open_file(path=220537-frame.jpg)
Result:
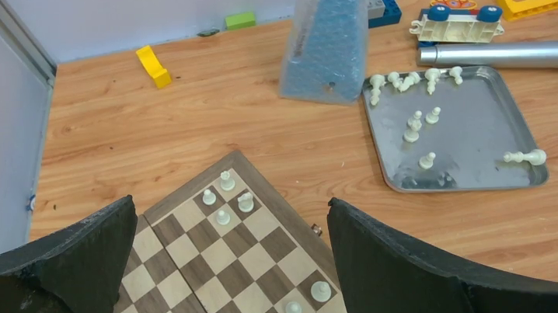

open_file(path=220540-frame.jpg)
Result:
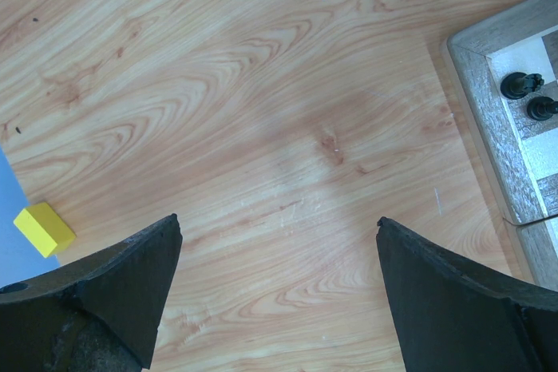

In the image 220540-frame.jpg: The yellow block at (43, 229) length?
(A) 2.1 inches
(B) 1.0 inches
A

